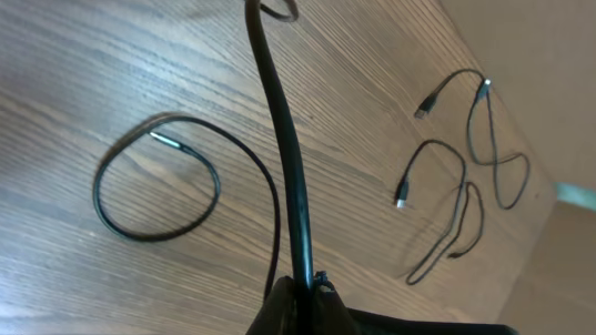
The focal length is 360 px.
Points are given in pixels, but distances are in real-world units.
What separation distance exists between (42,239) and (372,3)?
426 mm

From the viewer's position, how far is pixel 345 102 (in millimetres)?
453

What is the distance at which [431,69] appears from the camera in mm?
522

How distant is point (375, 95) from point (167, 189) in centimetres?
28.6

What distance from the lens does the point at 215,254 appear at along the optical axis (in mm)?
407

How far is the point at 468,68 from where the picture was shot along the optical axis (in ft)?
1.865

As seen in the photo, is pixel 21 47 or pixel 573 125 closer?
pixel 21 47

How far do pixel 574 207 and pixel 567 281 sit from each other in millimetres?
179

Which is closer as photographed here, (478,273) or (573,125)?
(573,125)

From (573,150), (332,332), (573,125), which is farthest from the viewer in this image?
(573,150)

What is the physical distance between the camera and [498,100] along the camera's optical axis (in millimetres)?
631

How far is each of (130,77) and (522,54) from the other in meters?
0.511

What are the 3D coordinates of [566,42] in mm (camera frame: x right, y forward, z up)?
(340, 442, 158)

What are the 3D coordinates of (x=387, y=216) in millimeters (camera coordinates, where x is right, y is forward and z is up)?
(137, 547, -75)

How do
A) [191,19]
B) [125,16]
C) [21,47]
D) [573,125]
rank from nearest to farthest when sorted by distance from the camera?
[21,47]
[125,16]
[191,19]
[573,125]

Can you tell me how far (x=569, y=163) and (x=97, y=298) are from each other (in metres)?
0.842

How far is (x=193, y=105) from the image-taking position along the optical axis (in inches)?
14.00

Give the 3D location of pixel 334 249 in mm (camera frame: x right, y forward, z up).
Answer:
(51, 503, -114)

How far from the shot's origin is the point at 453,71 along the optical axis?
54.9 centimetres

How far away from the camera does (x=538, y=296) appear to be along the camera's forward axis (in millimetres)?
813

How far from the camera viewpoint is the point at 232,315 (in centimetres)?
43.7

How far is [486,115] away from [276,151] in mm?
420

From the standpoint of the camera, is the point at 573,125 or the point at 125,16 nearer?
the point at 125,16
